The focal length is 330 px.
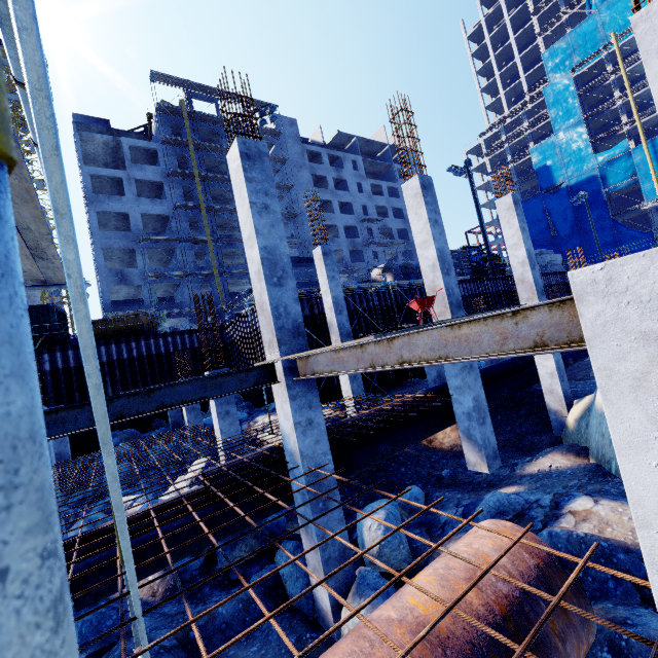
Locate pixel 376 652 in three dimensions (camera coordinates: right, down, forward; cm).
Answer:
(35, 240, 244)

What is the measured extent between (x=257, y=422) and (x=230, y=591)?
9696mm

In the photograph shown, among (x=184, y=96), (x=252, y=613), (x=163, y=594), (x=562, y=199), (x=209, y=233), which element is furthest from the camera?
(x=562, y=199)

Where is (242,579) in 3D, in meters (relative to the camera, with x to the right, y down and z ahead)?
(-0.78, 2.25, 2.96)

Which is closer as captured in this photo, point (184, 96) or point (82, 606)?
point (82, 606)

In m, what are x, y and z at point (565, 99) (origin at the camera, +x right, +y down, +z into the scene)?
(37.75, -36.60, 52.41)

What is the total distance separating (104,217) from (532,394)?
1687 inches

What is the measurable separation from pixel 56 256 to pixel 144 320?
2052 cm

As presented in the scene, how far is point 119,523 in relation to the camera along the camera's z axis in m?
1.95

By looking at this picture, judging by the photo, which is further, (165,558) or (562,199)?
(562,199)

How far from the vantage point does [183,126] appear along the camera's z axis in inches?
1588

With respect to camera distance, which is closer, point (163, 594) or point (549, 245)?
point (163, 594)

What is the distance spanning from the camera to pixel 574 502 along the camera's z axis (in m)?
6.21

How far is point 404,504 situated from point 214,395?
5.65m

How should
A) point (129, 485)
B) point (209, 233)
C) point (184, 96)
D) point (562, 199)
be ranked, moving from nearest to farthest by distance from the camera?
point (129, 485) < point (209, 233) < point (184, 96) < point (562, 199)

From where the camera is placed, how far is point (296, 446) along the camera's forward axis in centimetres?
566

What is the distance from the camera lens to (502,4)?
6309cm

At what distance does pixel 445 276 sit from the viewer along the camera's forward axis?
8.72 metres

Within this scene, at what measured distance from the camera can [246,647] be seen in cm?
548

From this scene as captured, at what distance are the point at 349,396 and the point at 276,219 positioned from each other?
8.07m

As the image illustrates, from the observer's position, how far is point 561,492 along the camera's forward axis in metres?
6.68

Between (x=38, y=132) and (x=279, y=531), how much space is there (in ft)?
28.6

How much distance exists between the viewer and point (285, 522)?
8016 millimetres
